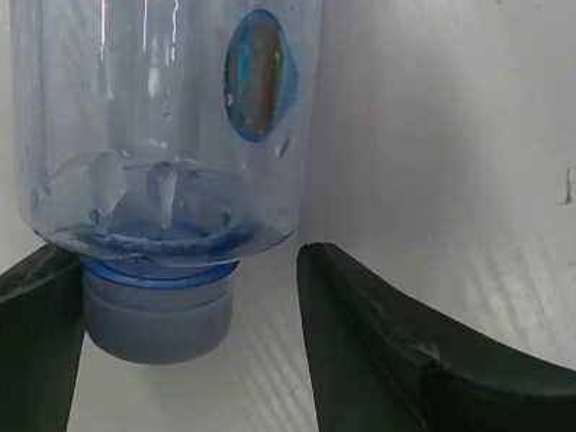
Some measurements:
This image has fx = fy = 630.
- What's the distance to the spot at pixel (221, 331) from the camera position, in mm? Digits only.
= 127
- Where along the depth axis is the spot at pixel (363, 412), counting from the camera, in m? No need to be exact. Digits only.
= 0.10
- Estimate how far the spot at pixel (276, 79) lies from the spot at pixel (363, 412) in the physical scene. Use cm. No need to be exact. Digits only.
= 7
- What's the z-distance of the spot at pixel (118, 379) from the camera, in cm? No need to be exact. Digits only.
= 18
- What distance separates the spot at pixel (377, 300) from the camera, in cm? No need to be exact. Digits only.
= 10
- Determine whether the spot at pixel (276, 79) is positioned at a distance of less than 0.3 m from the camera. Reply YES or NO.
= YES
